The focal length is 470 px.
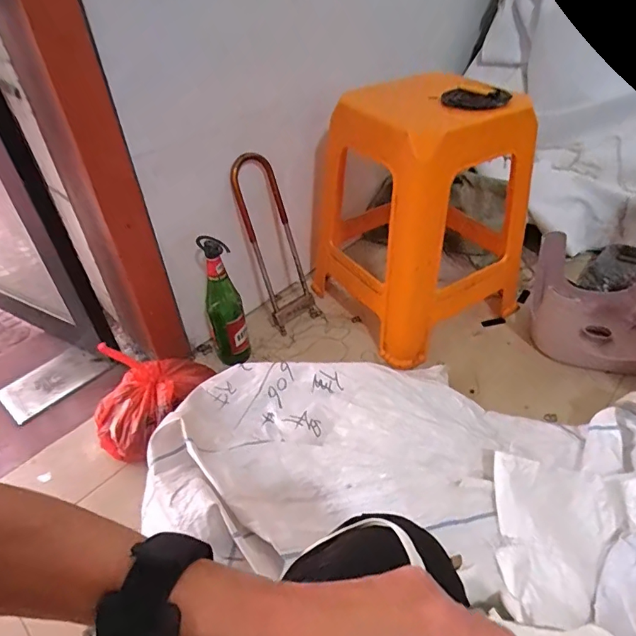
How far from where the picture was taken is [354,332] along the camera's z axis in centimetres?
106.7

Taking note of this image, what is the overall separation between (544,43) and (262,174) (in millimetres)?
863

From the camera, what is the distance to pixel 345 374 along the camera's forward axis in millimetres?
805

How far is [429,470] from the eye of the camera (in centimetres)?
69.6

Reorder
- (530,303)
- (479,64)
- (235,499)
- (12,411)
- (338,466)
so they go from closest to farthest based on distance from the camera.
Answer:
(235,499) → (338,466) → (12,411) → (530,303) → (479,64)

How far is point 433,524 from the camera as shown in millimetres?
658

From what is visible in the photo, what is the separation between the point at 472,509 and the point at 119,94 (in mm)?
806

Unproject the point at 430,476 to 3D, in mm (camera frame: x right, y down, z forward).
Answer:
(165, 233, 691)

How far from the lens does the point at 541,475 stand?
71.8cm

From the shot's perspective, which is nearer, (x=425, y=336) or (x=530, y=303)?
(x=425, y=336)

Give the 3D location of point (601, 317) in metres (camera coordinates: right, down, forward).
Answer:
(0.658, -0.002, 1.089)

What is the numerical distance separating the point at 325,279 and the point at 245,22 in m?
0.56

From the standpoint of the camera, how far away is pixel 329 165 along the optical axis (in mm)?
1003

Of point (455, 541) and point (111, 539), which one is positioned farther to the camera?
point (455, 541)

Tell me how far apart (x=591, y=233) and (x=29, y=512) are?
4.350ft

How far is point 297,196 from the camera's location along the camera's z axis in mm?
1195

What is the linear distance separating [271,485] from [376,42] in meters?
1.31

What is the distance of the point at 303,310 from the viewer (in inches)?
42.75

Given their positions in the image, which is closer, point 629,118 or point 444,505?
point 444,505

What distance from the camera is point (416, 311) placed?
3.078ft

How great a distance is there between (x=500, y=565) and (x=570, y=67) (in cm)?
116.3

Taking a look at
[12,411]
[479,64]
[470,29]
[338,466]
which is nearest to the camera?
[338,466]

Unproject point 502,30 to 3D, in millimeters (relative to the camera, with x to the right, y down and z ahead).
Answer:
(503, -785, 1282)
